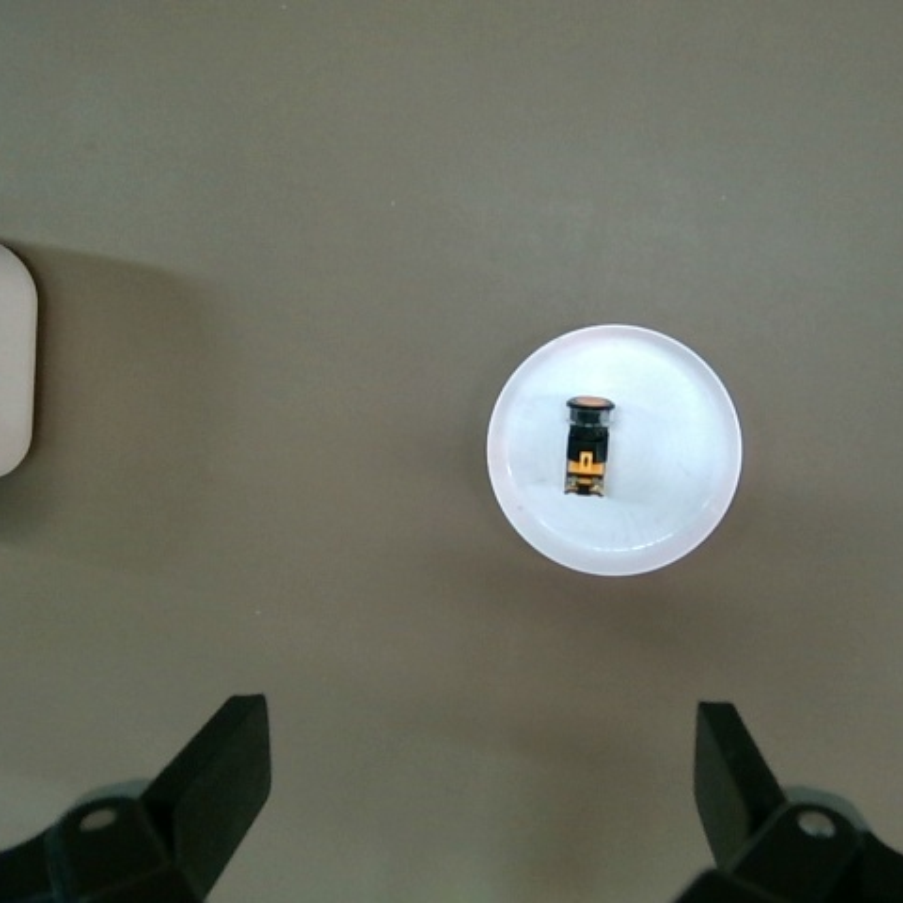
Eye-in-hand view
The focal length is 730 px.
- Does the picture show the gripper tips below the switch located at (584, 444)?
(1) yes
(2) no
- (1)
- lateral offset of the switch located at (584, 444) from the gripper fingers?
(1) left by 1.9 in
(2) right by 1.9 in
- (2)
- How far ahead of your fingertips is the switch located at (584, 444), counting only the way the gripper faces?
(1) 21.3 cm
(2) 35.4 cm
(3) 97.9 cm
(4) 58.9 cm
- (2)
